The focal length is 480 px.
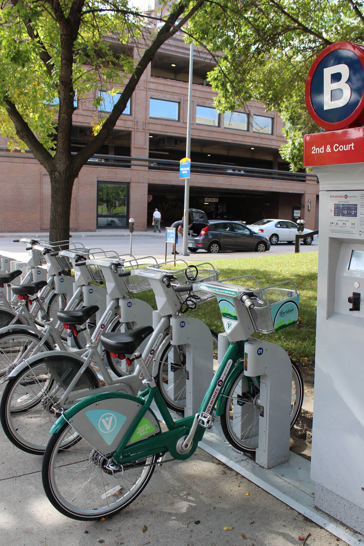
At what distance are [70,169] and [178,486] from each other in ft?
19.7

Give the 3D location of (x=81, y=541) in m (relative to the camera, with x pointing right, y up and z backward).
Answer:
(-0.55, -1.47, -2.61)

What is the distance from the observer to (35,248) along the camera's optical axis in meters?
6.18

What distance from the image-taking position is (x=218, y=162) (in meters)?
42.8

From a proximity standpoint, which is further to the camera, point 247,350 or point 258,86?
point 258,86

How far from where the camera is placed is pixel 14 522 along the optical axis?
2773 millimetres

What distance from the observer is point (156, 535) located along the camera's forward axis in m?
2.65

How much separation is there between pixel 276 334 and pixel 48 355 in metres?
3.54

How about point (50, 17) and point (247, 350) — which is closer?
point (247, 350)

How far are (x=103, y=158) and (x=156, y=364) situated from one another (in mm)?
29171

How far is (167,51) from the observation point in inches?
1252

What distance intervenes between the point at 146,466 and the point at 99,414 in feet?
1.65

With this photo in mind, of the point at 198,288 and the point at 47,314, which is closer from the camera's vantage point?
the point at 198,288

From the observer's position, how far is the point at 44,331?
164 inches

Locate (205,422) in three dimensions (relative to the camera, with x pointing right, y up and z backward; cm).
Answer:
(15, -94, -300)

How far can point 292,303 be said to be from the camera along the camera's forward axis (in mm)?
3258

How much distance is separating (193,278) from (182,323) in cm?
70

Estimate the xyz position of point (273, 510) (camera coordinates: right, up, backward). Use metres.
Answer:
(0.55, -1.43, -2.86)

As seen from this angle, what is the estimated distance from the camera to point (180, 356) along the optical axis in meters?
4.12

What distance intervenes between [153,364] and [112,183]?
29.5 m

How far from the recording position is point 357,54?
245 cm

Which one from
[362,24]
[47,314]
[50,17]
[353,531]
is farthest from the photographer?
[362,24]

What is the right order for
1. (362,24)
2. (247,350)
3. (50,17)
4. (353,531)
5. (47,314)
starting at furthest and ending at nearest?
(362,24) > (50,17) > (47,314) > (247,350) > (353,531)
